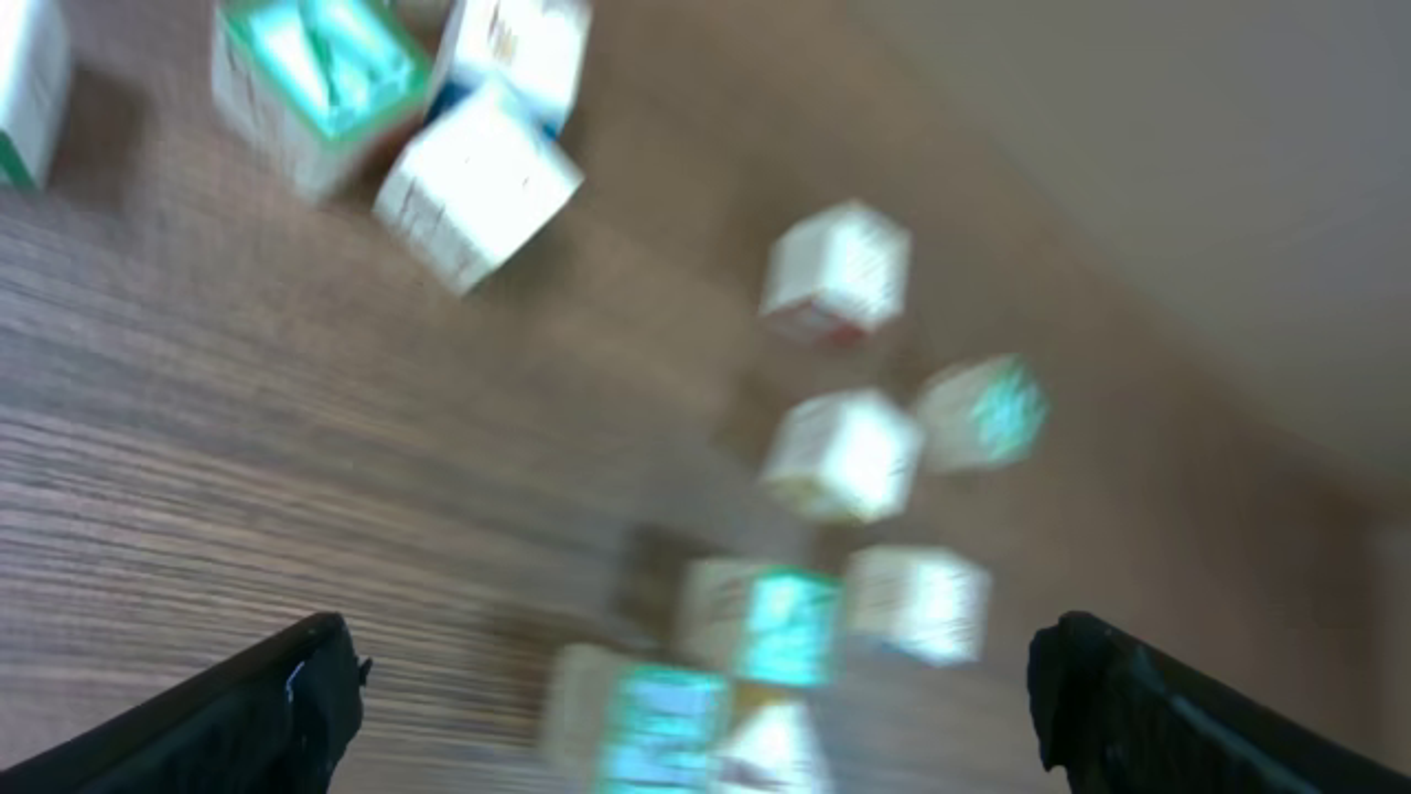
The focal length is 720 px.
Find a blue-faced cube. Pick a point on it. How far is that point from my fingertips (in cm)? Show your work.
Where the fingertips would meet: at (701, 651), depth ≈ 9.5 cm
Blue-faced cube: at (320, 67), depth ≈ 14.1 cm
Ahead = object depth - fingertip depth = 14.1 - 9.5 = 4.6 cm
Right of the fingertips ≈ -7.6 cm
Down from the fingertips ≈ -10.0 cm
Straight-line distance = sqrt(ahead^2 + right^2 + down^2) = sqrt(4.6^2 + (-7.6)^2 + (-10.0)^2) = 13.4 cm
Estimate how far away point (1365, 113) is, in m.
0.271
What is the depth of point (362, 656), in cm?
15.9
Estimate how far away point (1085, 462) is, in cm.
35.0
